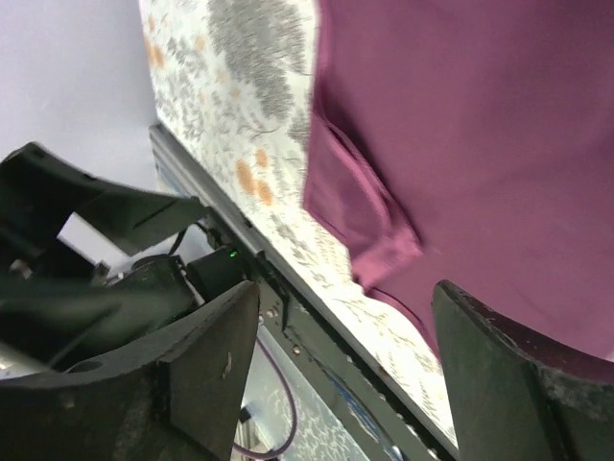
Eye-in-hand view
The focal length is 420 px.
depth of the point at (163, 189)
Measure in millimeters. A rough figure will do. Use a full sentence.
The point at (163, 189) has a depth from the camera of 769 mm.
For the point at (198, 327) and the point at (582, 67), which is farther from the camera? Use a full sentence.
Between the point at (198, 327) and the point at (582, 67), the greater distance from the camera belongs to the point at (582, 67).
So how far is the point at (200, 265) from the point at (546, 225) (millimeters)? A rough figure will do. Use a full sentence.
As the crow flies, the point at (200, 265) to the point at (546, 225) is 409 mm.
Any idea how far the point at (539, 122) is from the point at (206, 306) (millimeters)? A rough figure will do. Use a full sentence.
The distance separating the point at (539, 122) and the point at (206, 306) is roughly 162 mm.
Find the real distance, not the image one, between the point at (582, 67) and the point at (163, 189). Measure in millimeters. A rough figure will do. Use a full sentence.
distance from the point at (582, 67) to the point at (163, 189) is roughly 713 mm
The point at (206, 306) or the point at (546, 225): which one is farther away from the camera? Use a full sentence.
Of the point at (206, 306) and the point at (546, 225), the more distant from the viewpoint is the point at (546, 225).
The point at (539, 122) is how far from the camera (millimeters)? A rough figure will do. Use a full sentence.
The camera's distance to the point at (539, 122) comes out to 178 mm.
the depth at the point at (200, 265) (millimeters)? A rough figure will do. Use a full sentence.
Looking through the camera, the point at (200, 265) is about 517 mm away.
